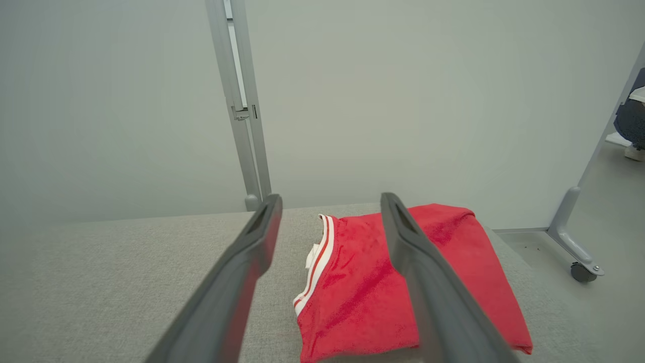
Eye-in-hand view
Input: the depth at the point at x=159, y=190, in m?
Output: Approx. 0.723 meters.
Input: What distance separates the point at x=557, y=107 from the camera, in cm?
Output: Approx. 66.7 centimeters.
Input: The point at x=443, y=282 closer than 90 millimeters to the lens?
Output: Yes.
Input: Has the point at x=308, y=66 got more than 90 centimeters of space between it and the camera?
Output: No.
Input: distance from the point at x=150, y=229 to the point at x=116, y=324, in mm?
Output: Approx. 186 millimeters.
